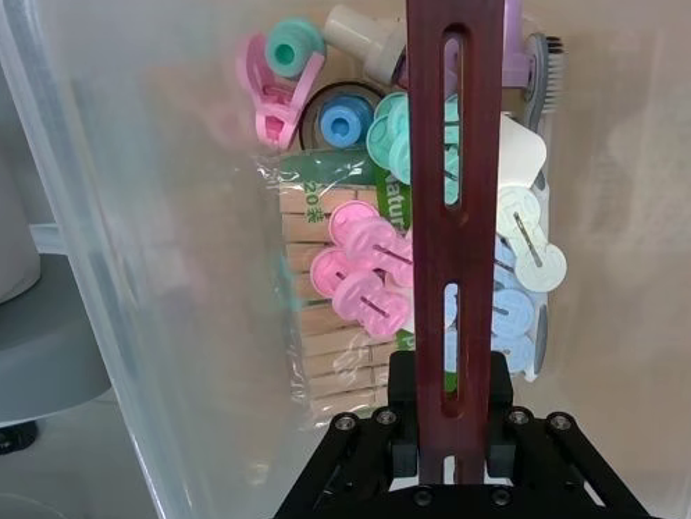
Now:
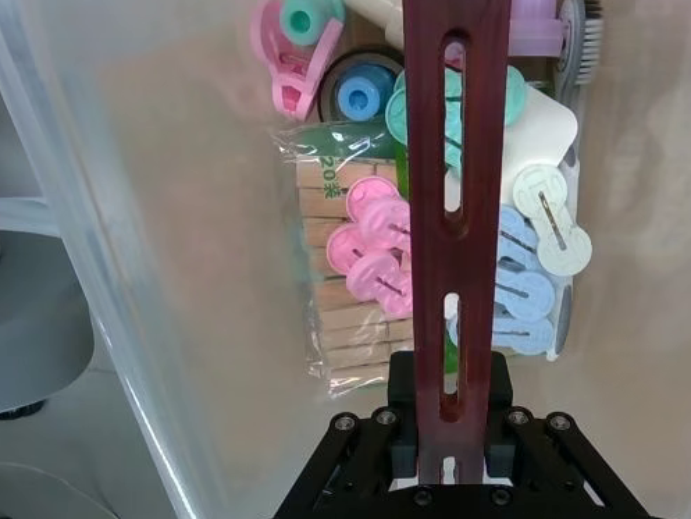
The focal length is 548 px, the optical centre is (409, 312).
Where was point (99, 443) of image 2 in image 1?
[94, 476]
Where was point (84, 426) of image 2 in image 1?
[79, 459]
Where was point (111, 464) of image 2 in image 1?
[106, 497]
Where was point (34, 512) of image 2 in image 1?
out of view
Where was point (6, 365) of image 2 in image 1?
[52, 371]
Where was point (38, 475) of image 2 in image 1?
[30, 511]
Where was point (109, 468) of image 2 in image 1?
[103, 501]
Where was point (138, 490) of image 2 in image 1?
out of view
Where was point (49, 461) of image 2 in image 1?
[42, 496]
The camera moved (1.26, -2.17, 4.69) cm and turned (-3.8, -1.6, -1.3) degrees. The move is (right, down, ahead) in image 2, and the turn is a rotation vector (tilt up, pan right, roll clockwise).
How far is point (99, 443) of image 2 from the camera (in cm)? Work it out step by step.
Same point in image 1: (94, 476)
Lens distortion: small
With the camera's turn undone = (94, 476) rotated by (3.8, 1.6, 1.3) degrees = (116, 428)
Parallax in x = 116 - 99 = 17 px
Pixels from centre = 116 - 409 = -293 px
Depth = (focal length · move right - pixels from centre · move ahead) / parallax = (548 · 1.26 - (-293) · 4.69) / 17 = (690.48 - (-1374.17)) / 17 = 2064.65 / 17 = 121.5 cm
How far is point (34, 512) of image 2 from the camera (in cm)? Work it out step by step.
Same point in image 1: out of view, so can't triangulate
Estimated depth ≈ 137.9 cm
